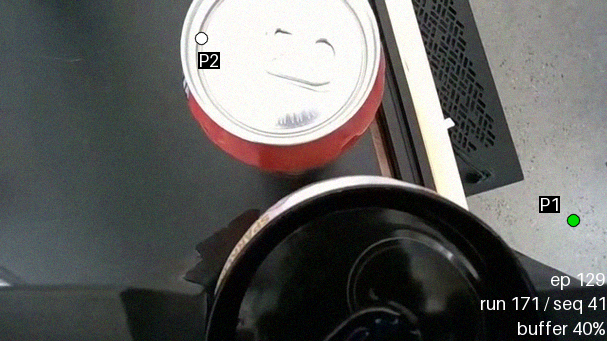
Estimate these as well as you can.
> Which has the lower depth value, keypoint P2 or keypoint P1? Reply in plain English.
Depth-wise, of keypoint P2 and keypoint P1, the nearer is keypoint P2.
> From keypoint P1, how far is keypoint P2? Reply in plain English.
The direct distance between keypoint P1 and keypoint P2 works out to 139.4 centimeters.
